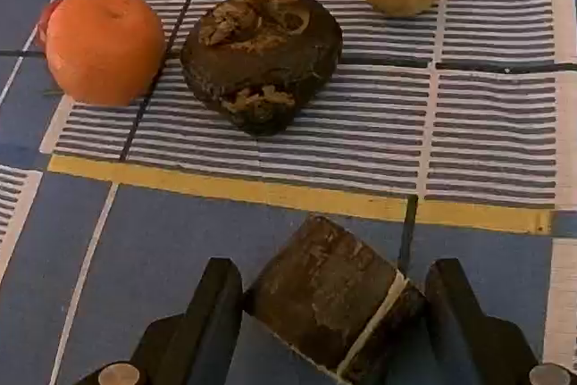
The range from the camera to the cut stub at column 331, row 298 is 100 mm.
The cut stub at column 331, row 298 has a width of 30 mm.
The real-world distance between the dark wrinkled fruit at column 256, row 56 and the orange fruit at column 103, row 32 is approximately 53 mm.
